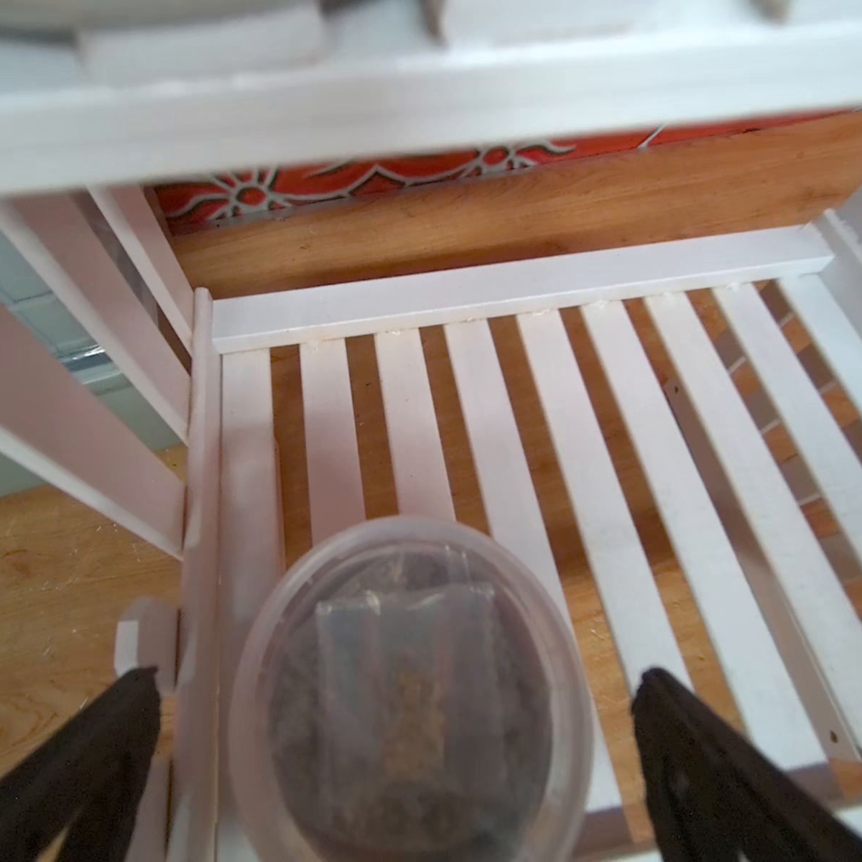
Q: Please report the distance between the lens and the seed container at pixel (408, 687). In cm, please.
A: around 9.6 cm
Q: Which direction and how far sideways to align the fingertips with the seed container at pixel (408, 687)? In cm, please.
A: 0.4 cm to the right
